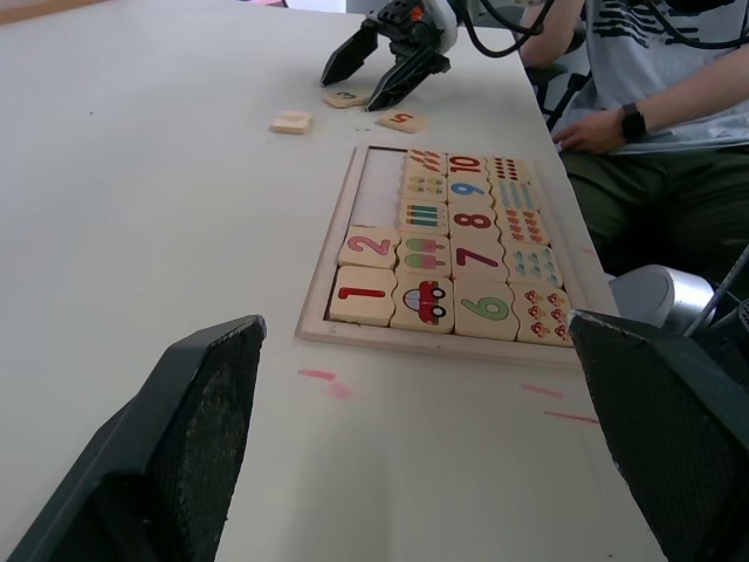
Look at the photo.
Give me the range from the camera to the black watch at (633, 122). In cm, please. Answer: 85.2 cm
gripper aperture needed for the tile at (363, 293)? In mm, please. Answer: 27 mm
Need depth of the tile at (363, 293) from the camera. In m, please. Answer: 0.217 m
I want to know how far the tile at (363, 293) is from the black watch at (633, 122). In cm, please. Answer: 85.5 cm
